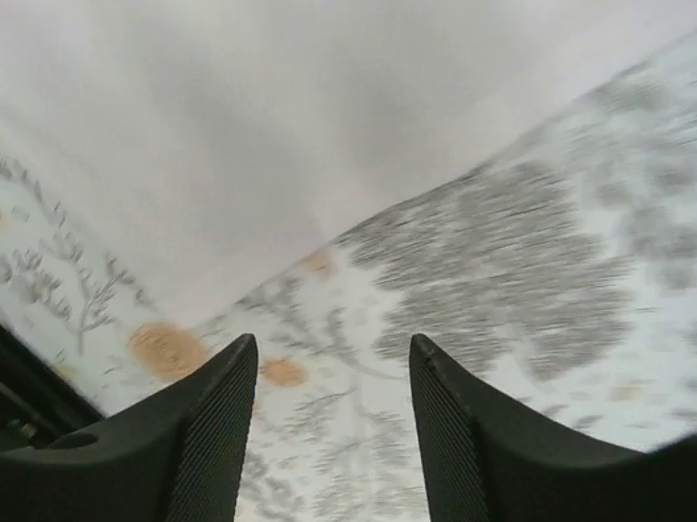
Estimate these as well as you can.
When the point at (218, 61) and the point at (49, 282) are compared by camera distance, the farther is the point at (49, 282).
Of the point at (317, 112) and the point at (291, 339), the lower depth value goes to the point at (317, 112).
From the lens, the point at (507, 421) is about 3.3 inches away.
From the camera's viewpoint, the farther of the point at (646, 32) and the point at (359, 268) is the point at (359, 268).
